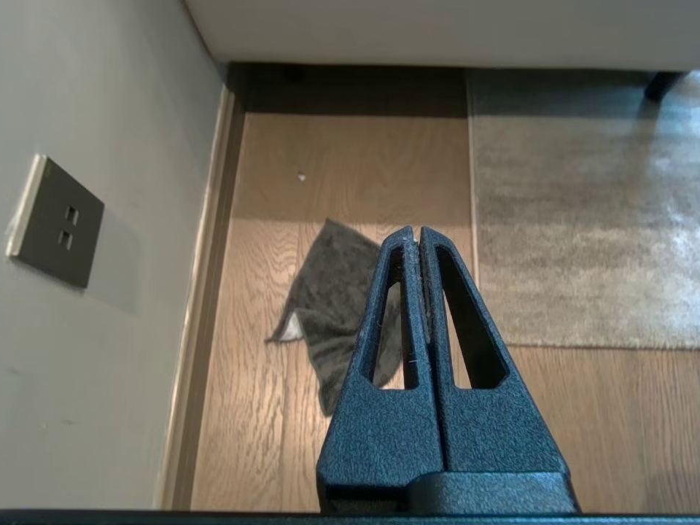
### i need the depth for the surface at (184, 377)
65.1 cm.

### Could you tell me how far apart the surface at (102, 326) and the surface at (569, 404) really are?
61.3 cm.

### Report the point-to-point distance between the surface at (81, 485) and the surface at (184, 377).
20.7 cm.

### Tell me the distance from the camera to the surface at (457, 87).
86.2 cm.

